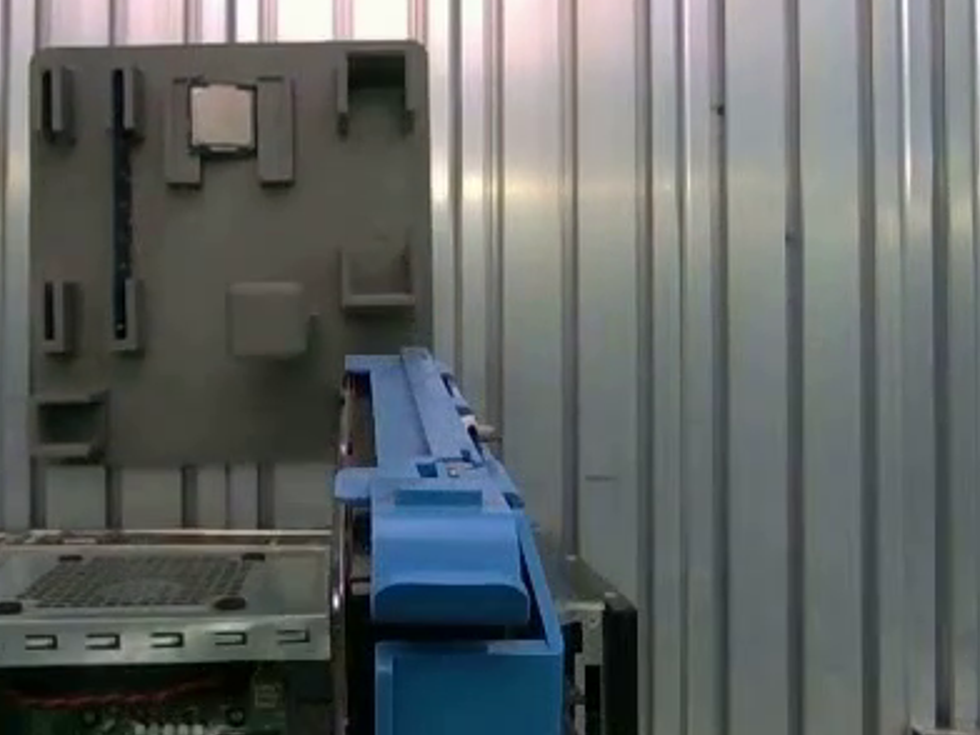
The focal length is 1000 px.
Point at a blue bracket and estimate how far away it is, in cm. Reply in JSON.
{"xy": [473, 701], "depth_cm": 11.0}
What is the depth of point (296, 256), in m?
0.513
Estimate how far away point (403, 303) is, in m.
0.476
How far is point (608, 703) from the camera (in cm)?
34.9
